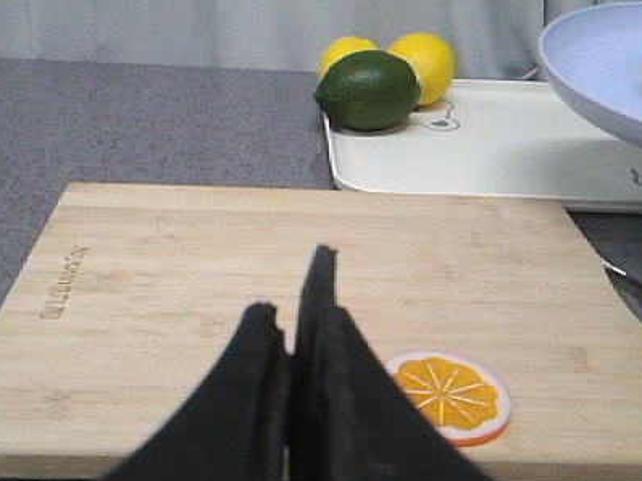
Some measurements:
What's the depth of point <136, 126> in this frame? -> Maybe 66.3 cm.
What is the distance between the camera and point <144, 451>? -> 7.8 cm, roughly.
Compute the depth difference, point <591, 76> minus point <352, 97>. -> My estimate is -10.2 cm.
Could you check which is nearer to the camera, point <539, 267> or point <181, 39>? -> That would be point <539, 267>.
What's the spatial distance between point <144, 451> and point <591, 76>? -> Approximately 52.1 cm.
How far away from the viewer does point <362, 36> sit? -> Roughly 81.5 cm from the viewpoint.
